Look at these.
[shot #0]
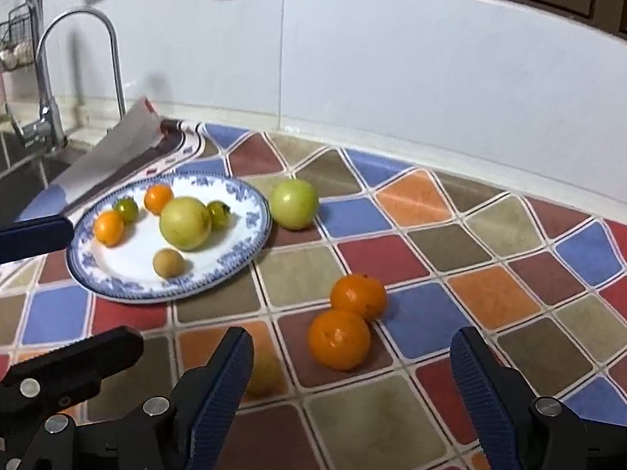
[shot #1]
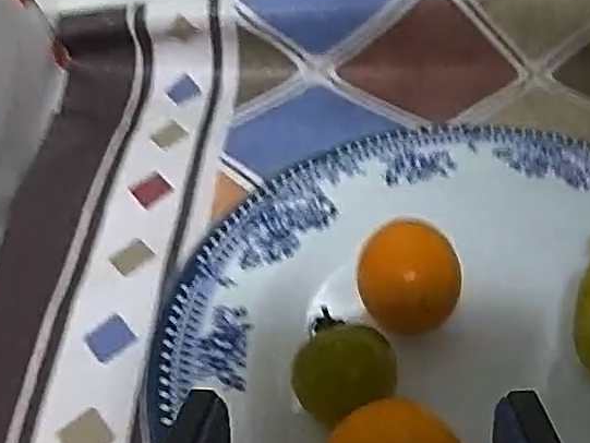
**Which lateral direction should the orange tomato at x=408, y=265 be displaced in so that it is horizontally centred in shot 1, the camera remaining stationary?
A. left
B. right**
A

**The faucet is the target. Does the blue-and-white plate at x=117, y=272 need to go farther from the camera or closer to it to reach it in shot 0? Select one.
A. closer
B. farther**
B

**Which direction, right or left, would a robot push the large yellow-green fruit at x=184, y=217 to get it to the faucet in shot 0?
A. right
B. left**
B

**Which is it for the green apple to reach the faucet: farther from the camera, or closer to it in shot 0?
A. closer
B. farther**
B

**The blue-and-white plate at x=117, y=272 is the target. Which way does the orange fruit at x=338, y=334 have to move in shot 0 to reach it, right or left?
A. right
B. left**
B

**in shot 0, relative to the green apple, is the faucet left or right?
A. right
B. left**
B

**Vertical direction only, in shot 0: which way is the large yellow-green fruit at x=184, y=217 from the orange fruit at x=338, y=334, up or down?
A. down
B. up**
B

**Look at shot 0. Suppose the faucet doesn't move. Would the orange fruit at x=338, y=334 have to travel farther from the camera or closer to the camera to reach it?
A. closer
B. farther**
B

